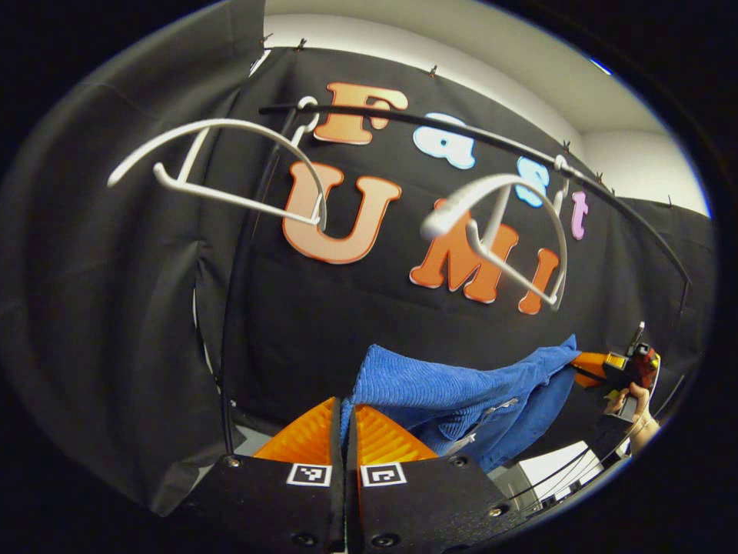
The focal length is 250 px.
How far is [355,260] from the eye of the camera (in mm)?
700

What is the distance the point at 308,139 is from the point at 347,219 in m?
0.304

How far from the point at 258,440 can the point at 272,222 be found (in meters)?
1.113

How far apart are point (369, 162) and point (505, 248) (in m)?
0.551

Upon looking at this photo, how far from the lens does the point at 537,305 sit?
839mm

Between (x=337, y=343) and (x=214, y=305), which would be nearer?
(x=214, y=305)

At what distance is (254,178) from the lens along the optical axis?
2.037 feet

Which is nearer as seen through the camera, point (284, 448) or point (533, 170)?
point (284, 448)

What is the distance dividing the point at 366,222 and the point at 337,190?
132mm

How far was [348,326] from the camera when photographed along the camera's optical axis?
2.535ft

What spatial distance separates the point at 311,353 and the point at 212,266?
0.465m

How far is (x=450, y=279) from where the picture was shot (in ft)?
2.444

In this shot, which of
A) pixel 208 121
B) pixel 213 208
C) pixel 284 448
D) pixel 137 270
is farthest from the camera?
pixel 213 208

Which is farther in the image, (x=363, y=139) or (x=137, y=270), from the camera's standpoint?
(x=363, y=139)

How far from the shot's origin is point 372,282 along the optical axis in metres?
0.727

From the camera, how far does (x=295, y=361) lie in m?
0.804

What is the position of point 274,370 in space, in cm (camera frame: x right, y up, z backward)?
(-35.0, -40.0, -81.3)

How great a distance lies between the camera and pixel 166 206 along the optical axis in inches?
17.43

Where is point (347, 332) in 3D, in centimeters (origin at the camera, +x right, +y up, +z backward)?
(-6.7, -20.3, -77.8)

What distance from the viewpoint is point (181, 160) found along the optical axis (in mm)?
438

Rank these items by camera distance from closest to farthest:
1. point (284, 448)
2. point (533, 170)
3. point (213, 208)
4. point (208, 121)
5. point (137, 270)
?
point (284, 448) < point (208, 121) < point (137, 270) < point (213, 208) < point (533, 170)

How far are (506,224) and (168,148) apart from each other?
1.046m

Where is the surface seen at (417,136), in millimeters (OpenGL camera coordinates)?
(163, 498, -646)
